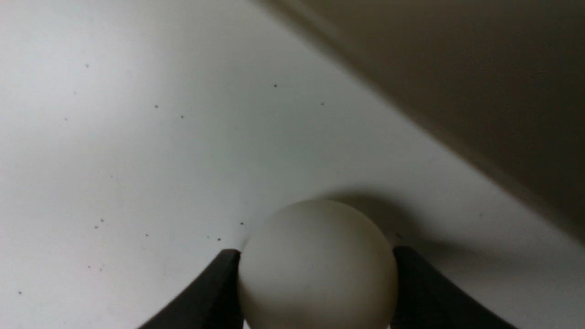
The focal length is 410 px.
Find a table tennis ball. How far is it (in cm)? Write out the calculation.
Pixel: (317, 281)
Opposite edges: (239, 264), (395, 264)
Size in pixels = 395 - 239 = 156 px
Physical size ≈ 3.6 cm
Depth = focal length × physical size / size in pixels = 410 × 3.6 / 156 = 9.5 cm
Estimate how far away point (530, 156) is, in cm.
11.8
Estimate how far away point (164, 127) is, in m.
0.12
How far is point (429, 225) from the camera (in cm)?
12.2
